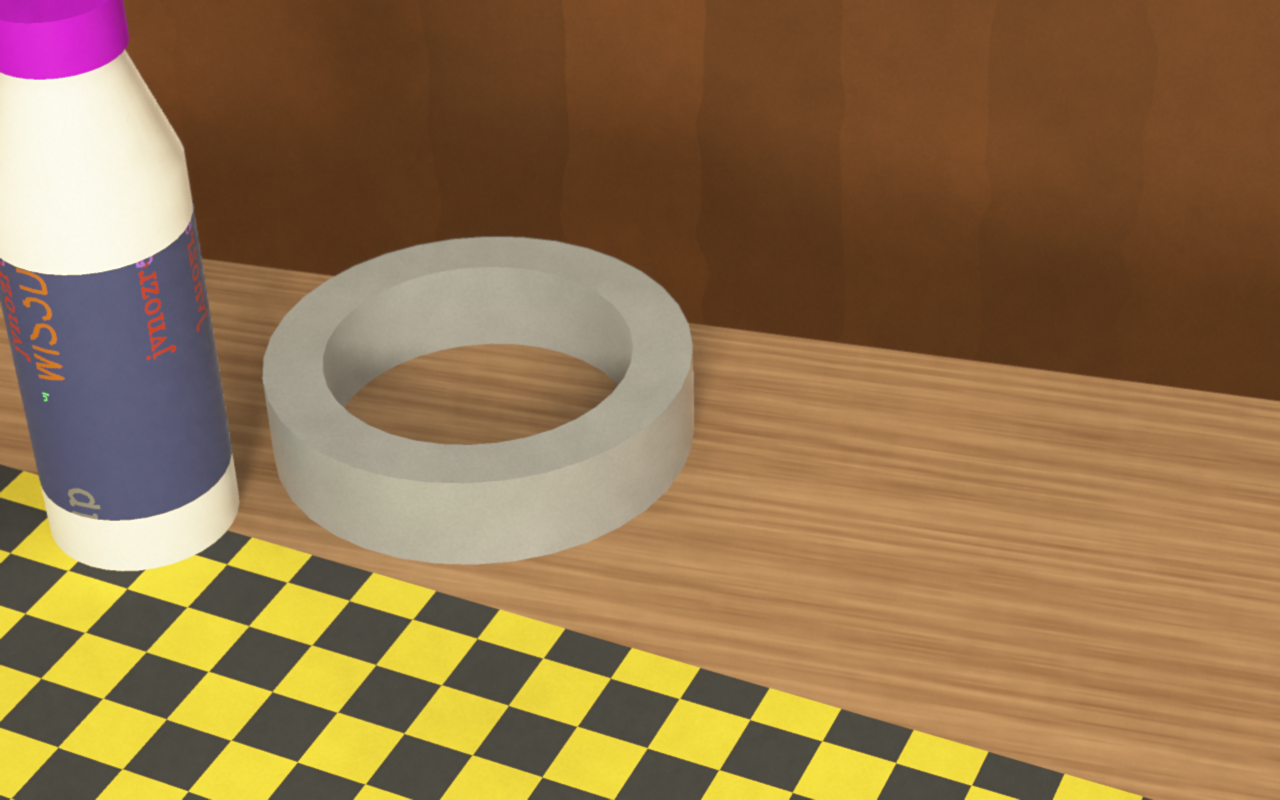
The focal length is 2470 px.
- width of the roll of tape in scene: 10cm
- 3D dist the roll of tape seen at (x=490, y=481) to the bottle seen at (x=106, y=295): 10cm
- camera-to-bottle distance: 53cm
